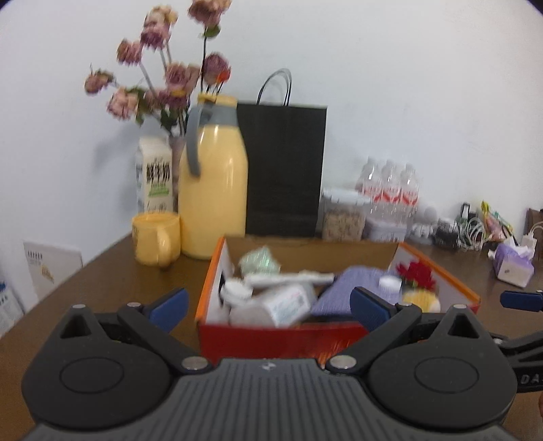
nearer of the red flower at (x=416, y=273) and the black paper bag at (x=285, y=170): The red flower
distance between the milk carton at (x=154, y=176) and the black paper bag at (x=285, y=170): 0.30 metres
farther object (the milk carton at (x=154, y=176) | the surface at (x=451, y=250)): The surface at (x=451, y=250)
depth of the brown table at (x=112, y=288): 0.34 metres
measured depth of the yellow mug at (x=156, y=239): 0.41 metres
